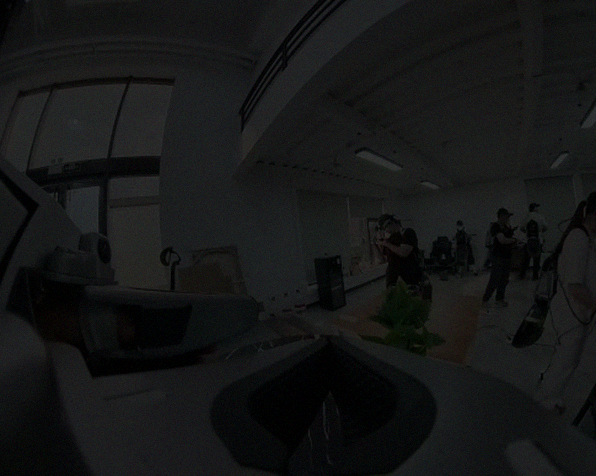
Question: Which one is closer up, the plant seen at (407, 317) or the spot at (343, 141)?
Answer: plant seen at (407, 317)

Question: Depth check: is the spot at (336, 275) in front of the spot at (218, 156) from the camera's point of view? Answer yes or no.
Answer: No

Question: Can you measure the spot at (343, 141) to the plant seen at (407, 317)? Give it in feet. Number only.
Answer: 9.5

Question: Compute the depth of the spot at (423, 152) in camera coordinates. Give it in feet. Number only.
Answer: 9.6

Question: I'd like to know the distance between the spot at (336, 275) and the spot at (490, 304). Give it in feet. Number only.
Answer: 9.7

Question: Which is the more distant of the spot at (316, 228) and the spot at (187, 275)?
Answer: spot at (316, 228)

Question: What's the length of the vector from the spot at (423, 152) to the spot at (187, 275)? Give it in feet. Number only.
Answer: 14.8

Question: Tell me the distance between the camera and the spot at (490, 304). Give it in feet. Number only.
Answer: 6.6

